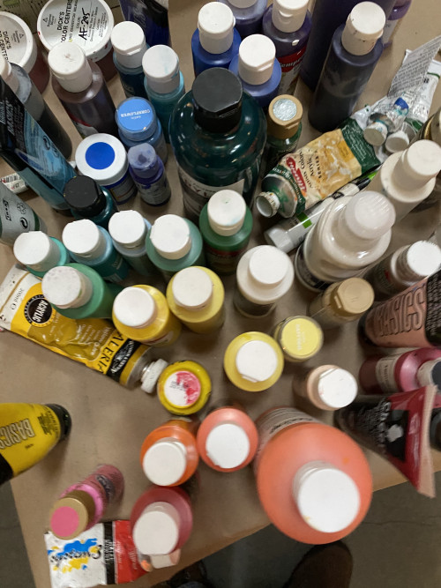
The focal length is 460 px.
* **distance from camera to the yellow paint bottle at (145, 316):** 32.7cm
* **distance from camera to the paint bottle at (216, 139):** 31.3cm
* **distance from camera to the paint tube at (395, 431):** 29.6cm
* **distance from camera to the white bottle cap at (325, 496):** 24.4cm
